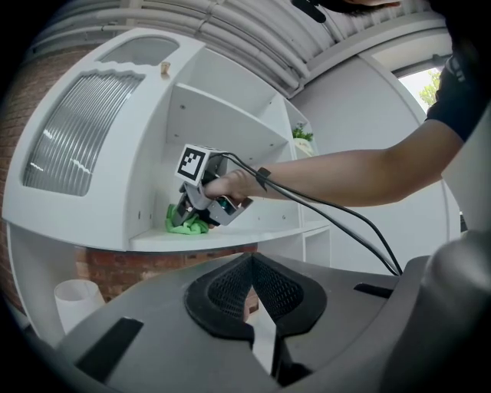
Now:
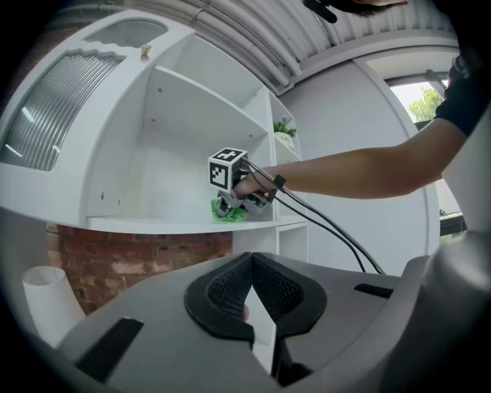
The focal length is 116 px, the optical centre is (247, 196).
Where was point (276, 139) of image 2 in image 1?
[296, 146]
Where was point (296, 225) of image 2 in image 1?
[320, 230]
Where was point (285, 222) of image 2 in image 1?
[310, 227]
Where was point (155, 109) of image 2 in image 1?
[178, 125]
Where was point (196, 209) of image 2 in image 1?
hidden
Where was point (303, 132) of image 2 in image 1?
[318, 134]
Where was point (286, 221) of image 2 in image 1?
[311, 226]
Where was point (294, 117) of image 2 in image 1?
[309, 120]
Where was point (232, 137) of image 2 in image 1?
[253, 147]
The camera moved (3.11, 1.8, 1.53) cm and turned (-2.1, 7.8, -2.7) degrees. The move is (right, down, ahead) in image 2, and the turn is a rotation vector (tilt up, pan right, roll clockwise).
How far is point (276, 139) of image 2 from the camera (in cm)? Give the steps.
In image 1: (296, 146)
Lens distortion: small
Corrected for the turn = (296, 146) rotated by (2.1, -7.8, 2.7) degrees = (281, 145)
Parallax in y = 145 - 139 = 6 px, too small to triangulate
Depth by eye ≈ 41.4 cm
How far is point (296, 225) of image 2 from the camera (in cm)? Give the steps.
In image 1: (320, 230)
Lens distortion: too large to triangulate
Depth by eye ≈ 43.9 cm
